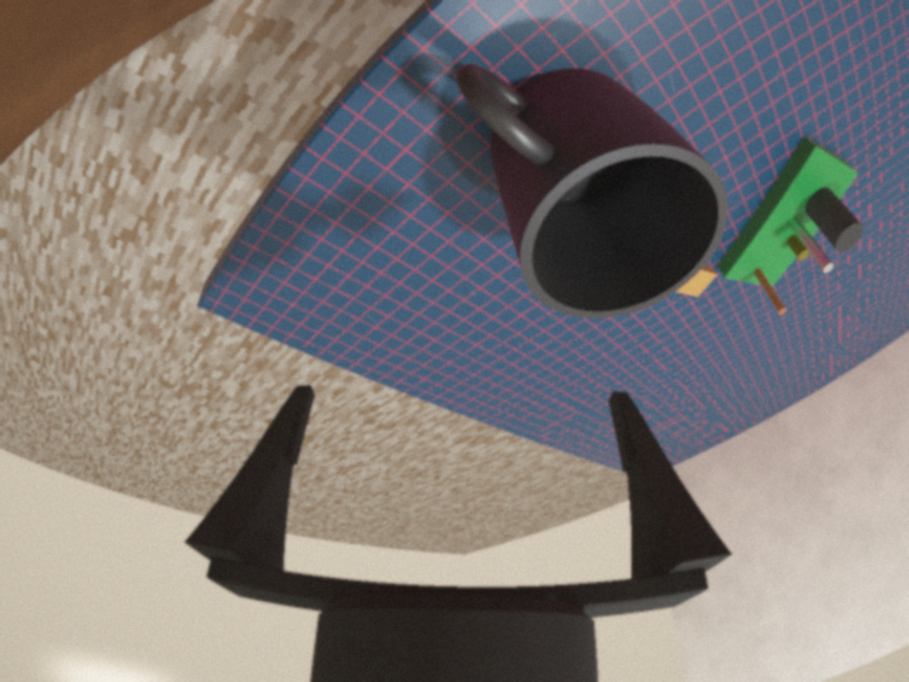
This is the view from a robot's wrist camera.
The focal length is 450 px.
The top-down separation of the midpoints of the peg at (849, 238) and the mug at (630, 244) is 22.3cm.
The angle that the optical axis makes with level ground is 37 degrees.
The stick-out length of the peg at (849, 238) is 4.3cm.
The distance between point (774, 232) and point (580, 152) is 24.8cm.
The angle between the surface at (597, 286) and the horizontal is 90 degrees.
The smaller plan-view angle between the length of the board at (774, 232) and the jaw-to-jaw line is 78 degrees.
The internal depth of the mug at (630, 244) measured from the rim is 9.0cm.
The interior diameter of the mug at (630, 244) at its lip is 8.9cm.
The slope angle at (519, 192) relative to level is 89 degrees.
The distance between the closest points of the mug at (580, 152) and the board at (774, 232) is 13.0cm.
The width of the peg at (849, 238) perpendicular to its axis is 3.1cm.
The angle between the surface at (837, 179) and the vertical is 90 degrees.
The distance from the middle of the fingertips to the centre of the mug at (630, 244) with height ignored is 8.2cm.
